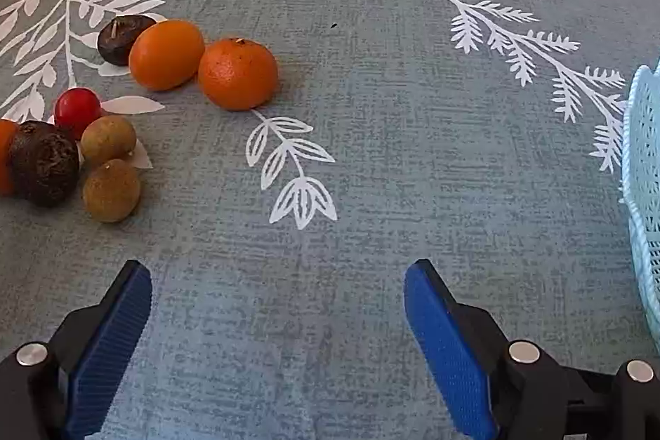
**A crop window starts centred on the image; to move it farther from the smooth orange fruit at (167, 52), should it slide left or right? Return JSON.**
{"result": "right"}

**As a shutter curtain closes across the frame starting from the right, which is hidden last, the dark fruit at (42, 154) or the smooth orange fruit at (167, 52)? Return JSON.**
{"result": "the dark fruit"}

